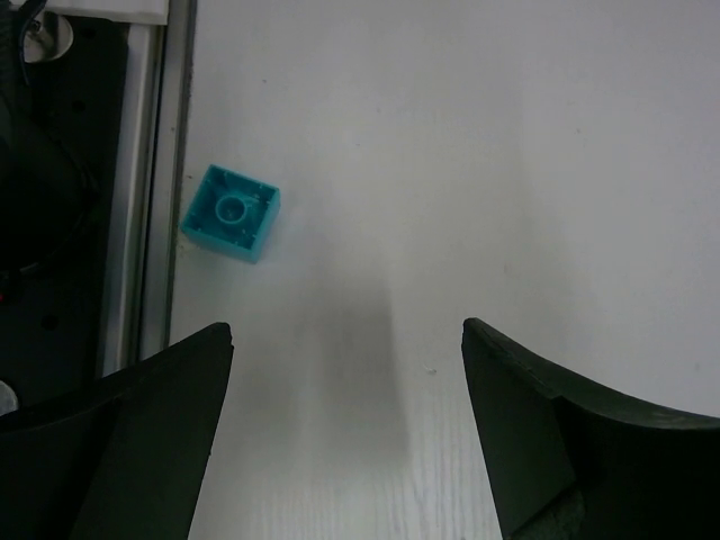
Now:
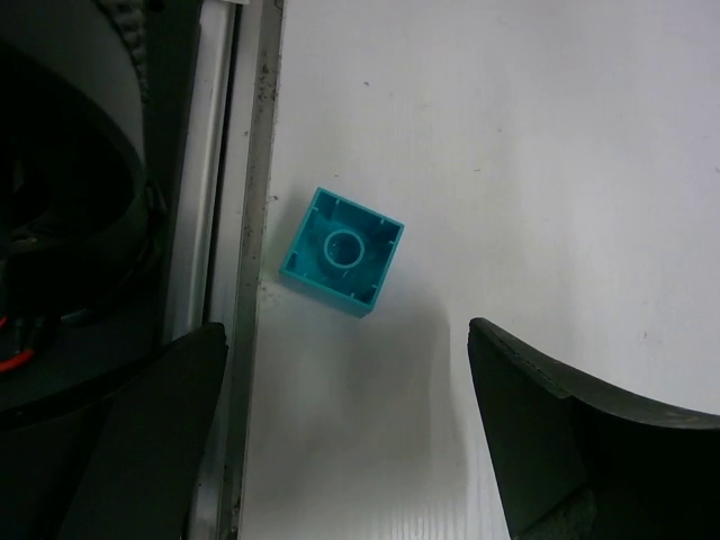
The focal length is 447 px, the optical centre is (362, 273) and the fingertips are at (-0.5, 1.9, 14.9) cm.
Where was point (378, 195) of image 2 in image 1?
[270, 169]
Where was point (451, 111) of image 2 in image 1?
[335, 98]
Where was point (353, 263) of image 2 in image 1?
[239, 220]
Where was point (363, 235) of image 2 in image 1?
[253, 199]
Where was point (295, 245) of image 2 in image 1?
[192, 209]
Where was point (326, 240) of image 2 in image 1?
[217, 204]
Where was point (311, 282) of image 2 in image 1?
[209, 237]
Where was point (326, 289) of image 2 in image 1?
[221, 241]
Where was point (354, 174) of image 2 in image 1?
[252, 154]
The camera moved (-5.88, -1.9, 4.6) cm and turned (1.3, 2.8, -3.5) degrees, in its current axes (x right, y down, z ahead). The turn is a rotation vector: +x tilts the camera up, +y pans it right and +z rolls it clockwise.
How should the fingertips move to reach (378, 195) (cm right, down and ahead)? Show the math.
Match in image 1: (270, 169)
Lens distortion: small
Without the rotation = (270, 169) rotated by (-1.3, -2.8, 3.5) degrees = (254, 172)
Shift in x = 254 - 378 = -124 px
Pixels from centre = 254 - 362 = -108 px
Depth = (focal length * move right - pixels from centre * move ahead) / shift = (447 * (-5.88) - (-108) * 4.6) / (-124) = (-2628.36 - (-496.8)) / (-124) = -2131.56 / (-124) = 17.2 cm
Right of the camera = (x - centre x) * depth / focal length = (378 - 362) * 17.2 / 447 = 0.6 cm
Down from the camera = (y - centre y) * depth / focal length = (195 - 273) * 17.2 / 447 = -3.0 cm
Offset = (right, down, depth) - fingertips = (0.6, -3.0, 17.2) - (-0.5, 1.9, 14.9) = (1.1, -4.9, 2.3) cm
Would the fingertips close on that exact spot? no
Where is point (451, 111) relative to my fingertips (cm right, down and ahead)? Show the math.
Match in image 1: (335, 98)
Lens distortion: small
Without the rotation = (335, 98) rotated by (-1.3, -2.8, 3.5) degrees = (324, 107)
Shift in x = 324 - 451 = -127 px
Pixels from centre = 324 - 362 = -38 px
Depth = (focal length * move right - pixels from centre * move ahead) / shift = (447 * (-5.88) - (-38) * 4.6) / (-127) = (-2628.36 - (-174.8)) / (-127) = -2453.56 / (-127) = 19.3 cm
Right of the camera = (x - centre x) * depth / focal length = (451 - 362) * 19.3 / 447 = 3.8 cm
Down from the camera = (y - centre y) * depth / focal length = (111 - 273) * 19.3 / 447 = -7.0 cm
Offset = (right, down, depth) - fingertips = (3.8, -7.0, 19.3) - (-0.5, 1.9, 14.9) = (4.3, -8.9, 4.4) cm
Would the fingertips close on that exact spot? no
